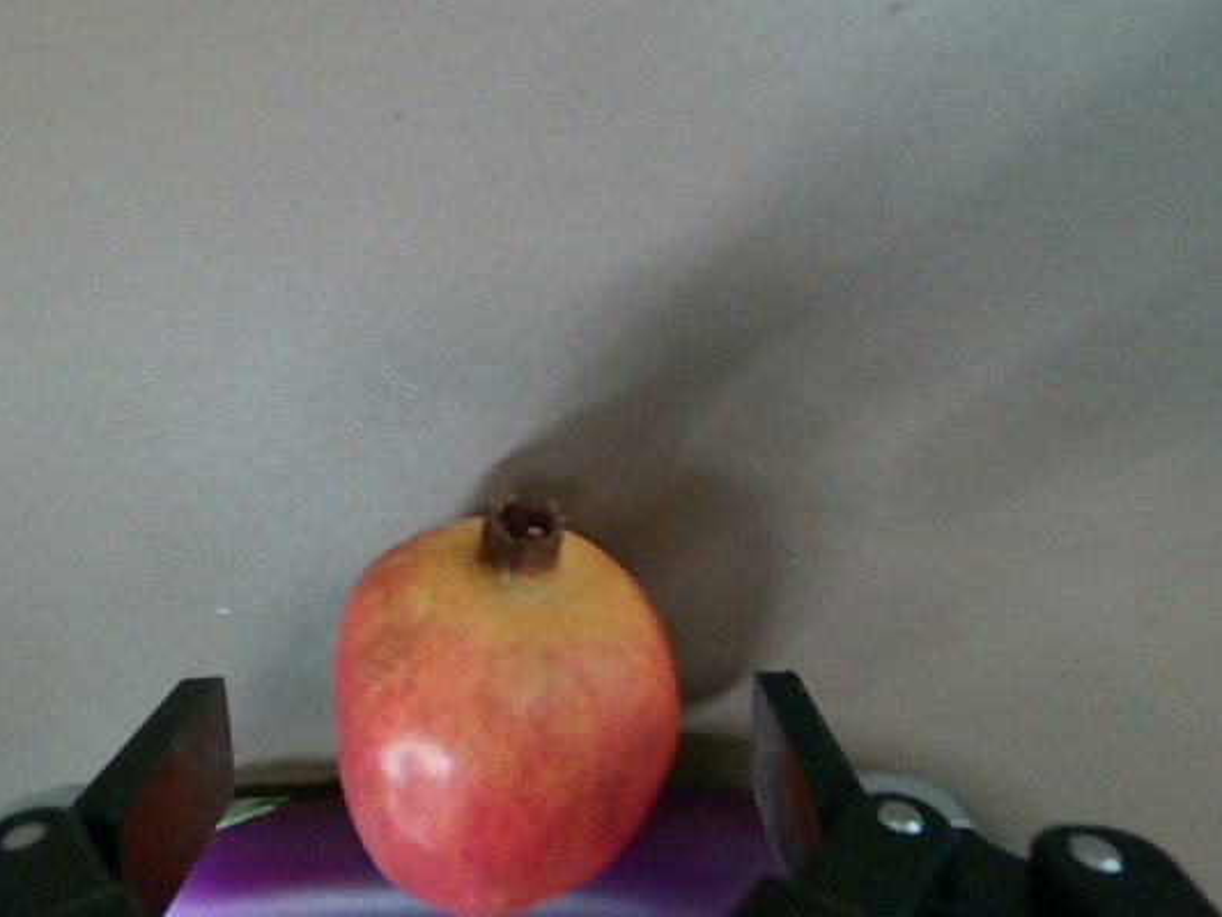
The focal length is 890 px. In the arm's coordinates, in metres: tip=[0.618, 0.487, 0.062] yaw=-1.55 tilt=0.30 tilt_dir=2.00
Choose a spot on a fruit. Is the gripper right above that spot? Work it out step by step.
Fruit: at (504, 665)
Going straight down, the gripper lands at: (493, 692)
Error right in the picture ≈ 0.000 m
Error up in the picture ≈ 0.003 m
Picture right, in the arm's axes = (cos(yaw), sin(yaw)) = (cos(-1.55), sin(-1.55)) = (0.021, -1.000)
Picture up, in the arm's axes = (-sin(yaw), cos(yaw)) = (1.000, 0.021)
Move = error right * picture right + error up * picture up = 0.000 * (0.021, -1.000) + 0.003 * (1.000, 0.021) = (0.003, 0.000) m
Goal = tip + move = (0.618, 0.487) + (0.003, 0.000) = (0.621, 0.487) m
Length of the move = sqrt(0.003^2 + 0.000^2) = 0.003 m
Lined up (within 0.02 m)? 0.003 < 0.02, so yes
